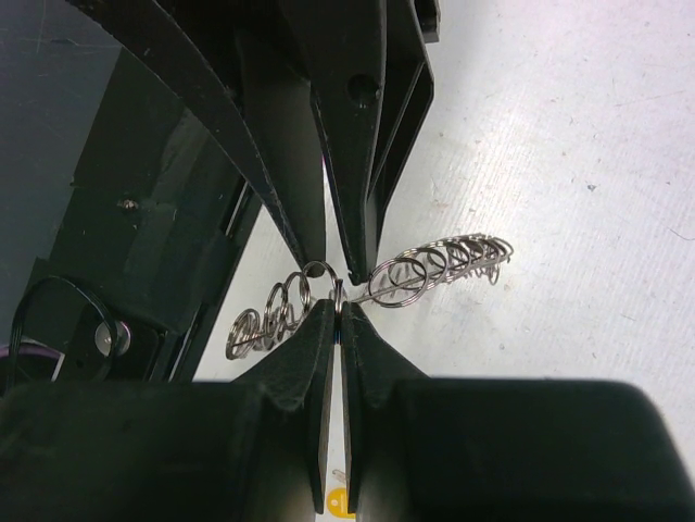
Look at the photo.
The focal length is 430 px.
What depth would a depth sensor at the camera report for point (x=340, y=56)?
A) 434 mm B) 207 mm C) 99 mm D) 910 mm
C

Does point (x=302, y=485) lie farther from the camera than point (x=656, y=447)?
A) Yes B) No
A

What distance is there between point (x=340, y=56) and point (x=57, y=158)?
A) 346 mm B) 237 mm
A

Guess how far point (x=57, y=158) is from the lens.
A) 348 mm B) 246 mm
A

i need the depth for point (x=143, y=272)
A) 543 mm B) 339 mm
B

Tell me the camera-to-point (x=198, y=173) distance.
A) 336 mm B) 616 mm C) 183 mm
A

